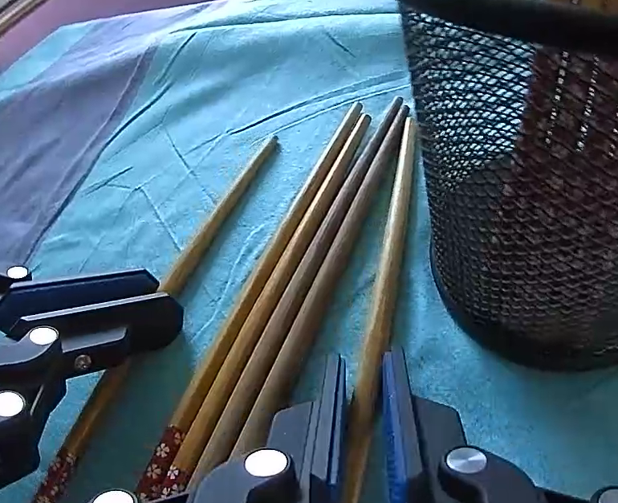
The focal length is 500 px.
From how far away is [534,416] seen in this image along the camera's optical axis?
0.109 meters

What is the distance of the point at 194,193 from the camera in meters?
0.197

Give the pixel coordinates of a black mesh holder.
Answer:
[582, 174]

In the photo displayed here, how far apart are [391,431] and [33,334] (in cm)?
9.3

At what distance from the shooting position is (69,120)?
271 millimetres

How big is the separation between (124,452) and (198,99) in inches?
6.84

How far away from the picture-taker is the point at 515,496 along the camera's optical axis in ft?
0.213

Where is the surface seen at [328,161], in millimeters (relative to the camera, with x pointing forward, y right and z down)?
(180, 7, -33)

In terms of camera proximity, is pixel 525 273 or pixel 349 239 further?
pixel 349 239

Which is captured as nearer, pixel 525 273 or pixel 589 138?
pixel 589 138

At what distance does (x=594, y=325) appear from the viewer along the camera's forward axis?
9.9 cm

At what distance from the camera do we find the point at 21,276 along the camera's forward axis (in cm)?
14.1

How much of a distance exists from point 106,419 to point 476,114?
0.136 m

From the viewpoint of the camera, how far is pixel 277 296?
148 mm

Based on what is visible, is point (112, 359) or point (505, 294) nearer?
point (505, 294)

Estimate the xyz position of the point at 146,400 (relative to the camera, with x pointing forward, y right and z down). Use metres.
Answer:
(0.143, -0.051, 0.046)

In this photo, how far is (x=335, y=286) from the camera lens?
0.489ft

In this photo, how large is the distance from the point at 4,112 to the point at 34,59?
0.407 feet
